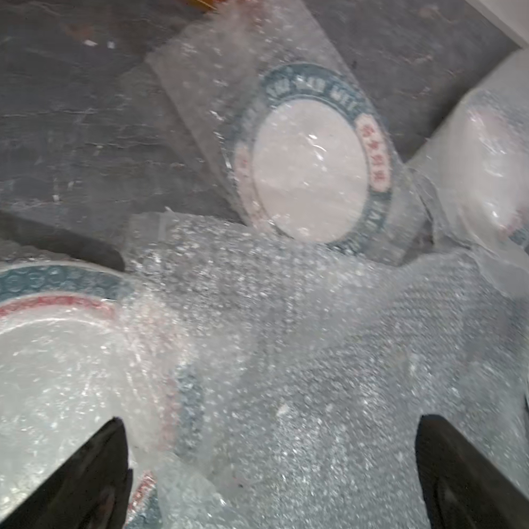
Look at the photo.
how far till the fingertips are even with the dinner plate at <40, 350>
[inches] 4.8 in
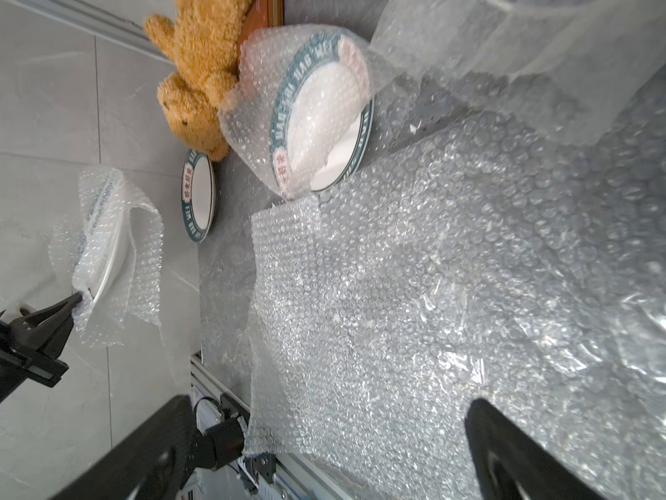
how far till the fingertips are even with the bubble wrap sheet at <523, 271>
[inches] 4.1 in
